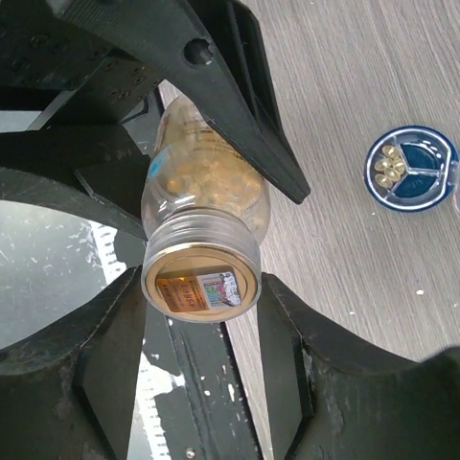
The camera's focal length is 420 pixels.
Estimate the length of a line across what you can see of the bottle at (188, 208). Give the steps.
Actual span ~ 4.8 cm
Endpoints: (142, 208), (269, 208)
Span in pixels = 269 - 142 = 127 px
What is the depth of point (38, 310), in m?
0.539
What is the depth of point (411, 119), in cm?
36.4
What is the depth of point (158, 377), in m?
0.473
